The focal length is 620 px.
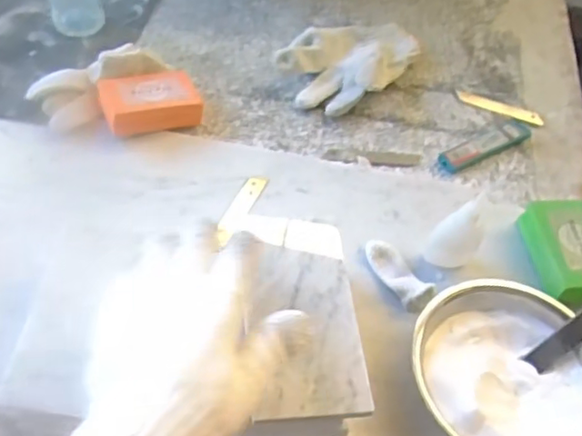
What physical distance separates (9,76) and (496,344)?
549mm

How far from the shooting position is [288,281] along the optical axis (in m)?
0.434

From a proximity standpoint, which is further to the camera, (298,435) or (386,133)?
(386,133)

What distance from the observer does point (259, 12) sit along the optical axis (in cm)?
75.7

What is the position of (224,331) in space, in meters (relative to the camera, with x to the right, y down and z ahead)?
(-0.036, 0.061, 0.331)

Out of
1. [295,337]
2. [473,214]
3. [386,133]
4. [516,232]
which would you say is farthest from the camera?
[386,133]

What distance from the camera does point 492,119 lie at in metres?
0.686

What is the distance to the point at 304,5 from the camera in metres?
0.776

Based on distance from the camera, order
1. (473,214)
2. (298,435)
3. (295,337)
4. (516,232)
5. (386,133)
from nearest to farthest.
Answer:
(295,337) → (298,435) → (473,214) → (516,232) → (386,133)

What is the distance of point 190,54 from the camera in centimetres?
70.8

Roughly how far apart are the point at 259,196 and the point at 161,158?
10.4 cm

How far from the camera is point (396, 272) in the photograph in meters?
0.547

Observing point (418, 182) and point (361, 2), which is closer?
point (418, 182)

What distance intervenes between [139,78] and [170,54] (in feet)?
0.324

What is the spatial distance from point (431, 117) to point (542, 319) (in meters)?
0.265

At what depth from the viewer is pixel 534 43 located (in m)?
0.766

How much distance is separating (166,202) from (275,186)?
0.348ft

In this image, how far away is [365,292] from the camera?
0.541 meters

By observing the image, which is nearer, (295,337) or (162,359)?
(162,359)

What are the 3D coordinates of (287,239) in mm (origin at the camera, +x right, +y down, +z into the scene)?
(-2, 16, 458)

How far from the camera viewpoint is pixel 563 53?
759 millimetres

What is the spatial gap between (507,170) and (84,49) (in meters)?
0.486

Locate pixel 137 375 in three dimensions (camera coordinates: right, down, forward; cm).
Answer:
(-8.0, 8.2, 32.0)
